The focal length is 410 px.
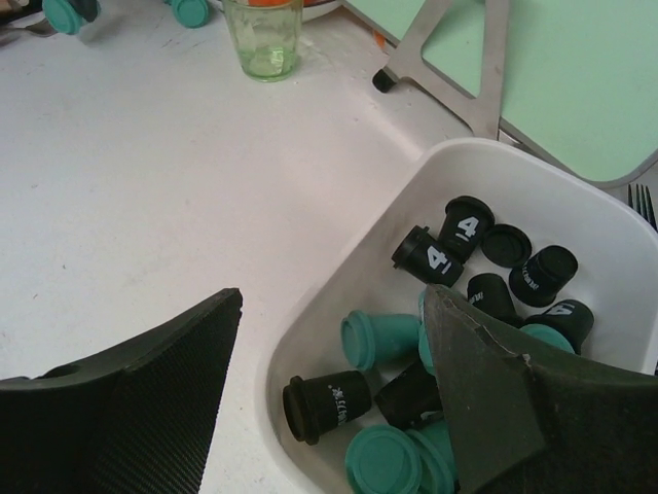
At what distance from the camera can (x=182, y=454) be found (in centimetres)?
9.6

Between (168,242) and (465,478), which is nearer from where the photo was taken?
(465,478)

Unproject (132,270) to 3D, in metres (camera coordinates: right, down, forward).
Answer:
(-0.139, 0.014, 0.280)

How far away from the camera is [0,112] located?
1.162 ft

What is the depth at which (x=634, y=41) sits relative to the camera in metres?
0.249

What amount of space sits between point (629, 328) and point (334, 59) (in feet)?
1.158

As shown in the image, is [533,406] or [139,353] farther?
[139,353]

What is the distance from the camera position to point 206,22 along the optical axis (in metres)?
0.437

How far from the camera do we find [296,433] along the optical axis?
0.207m

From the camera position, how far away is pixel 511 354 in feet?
0.268

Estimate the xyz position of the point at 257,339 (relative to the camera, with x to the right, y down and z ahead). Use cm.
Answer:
(-4.8, 5.7, 25.9)

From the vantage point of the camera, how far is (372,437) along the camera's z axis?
192 mm

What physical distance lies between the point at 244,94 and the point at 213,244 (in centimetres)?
16.9

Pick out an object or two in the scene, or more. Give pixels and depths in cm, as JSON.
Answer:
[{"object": "storage basket", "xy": [360, 268], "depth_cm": 25.6}]

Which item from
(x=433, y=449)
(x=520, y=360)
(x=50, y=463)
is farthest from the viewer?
(x=433, y=449)

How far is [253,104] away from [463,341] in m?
0.334

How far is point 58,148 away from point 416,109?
12.54 inches

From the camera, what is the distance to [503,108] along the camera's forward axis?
305 mm
